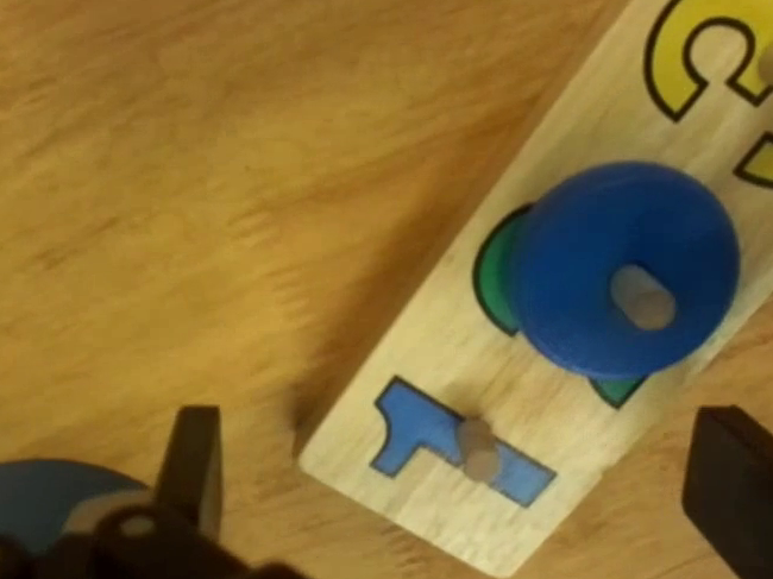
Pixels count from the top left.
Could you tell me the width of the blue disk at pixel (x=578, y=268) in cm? approx. 3.7 centimeters
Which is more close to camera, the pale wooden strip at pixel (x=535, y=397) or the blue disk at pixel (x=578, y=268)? the blue disk
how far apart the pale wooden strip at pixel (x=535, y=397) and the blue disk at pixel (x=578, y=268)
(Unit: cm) approx. 3.4 centimeters
